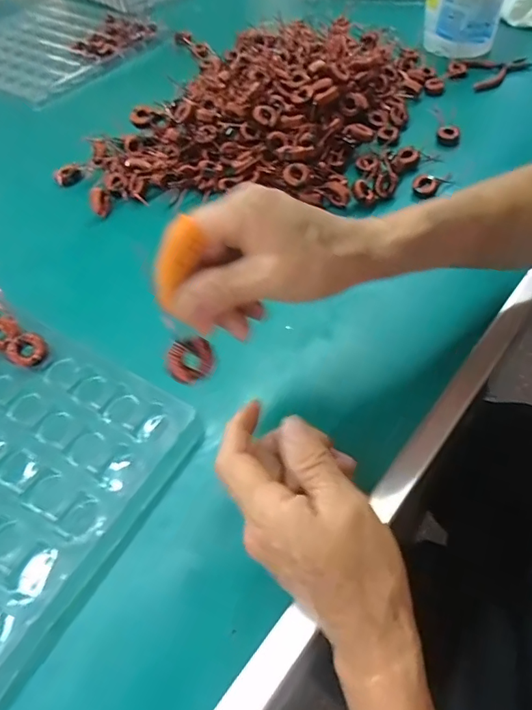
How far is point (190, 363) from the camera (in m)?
0.264
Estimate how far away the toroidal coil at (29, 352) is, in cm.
37.1
